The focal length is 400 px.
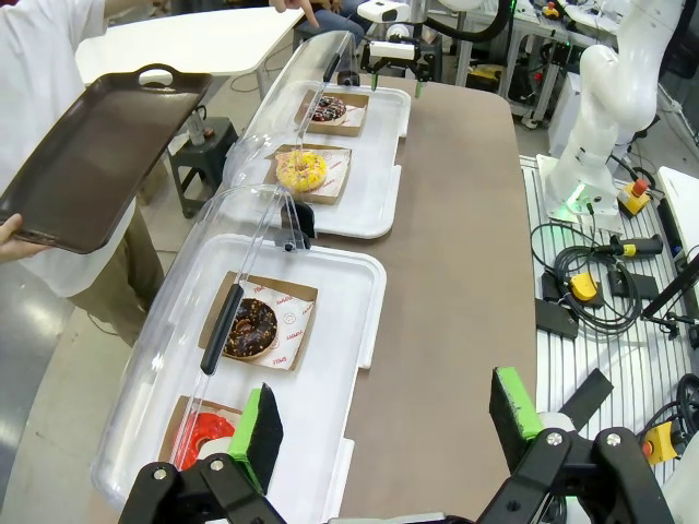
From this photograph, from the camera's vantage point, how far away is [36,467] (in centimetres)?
113.3

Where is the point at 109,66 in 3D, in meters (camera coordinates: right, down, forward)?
(-0.892, -0.753, 1.159)

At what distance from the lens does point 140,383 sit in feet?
1.222

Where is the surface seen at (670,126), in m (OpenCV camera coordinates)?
(2.835, -1.237, 2.475)

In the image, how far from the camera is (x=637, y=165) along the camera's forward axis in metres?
2.111

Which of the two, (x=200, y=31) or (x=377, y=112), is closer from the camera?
(x=377, y=112)

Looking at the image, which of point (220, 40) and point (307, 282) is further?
point (220, 40)

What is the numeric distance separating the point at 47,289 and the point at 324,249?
6.026ft

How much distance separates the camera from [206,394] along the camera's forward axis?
50.5cm

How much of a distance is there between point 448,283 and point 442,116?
0.455 m

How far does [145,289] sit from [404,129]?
0.897m

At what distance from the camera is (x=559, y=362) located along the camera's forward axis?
0.681 meters

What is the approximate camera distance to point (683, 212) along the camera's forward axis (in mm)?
804

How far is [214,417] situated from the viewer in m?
0.467

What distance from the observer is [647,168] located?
2098 millimetres

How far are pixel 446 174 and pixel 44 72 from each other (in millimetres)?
771

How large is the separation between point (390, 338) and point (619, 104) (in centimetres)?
62.3

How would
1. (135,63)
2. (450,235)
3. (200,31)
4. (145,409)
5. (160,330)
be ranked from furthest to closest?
(200,31) > (135,63) > (450,235) > (160,330) > (145,409)

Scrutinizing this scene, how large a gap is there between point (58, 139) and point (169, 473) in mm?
655

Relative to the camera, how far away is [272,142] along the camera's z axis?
21.87 inches

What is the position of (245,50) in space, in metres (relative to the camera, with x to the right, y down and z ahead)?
(-0.329, -0.694, 1.113)

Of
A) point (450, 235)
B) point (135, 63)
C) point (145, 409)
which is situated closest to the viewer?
point (145, 409)

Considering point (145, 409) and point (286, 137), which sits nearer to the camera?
point (145, 409)
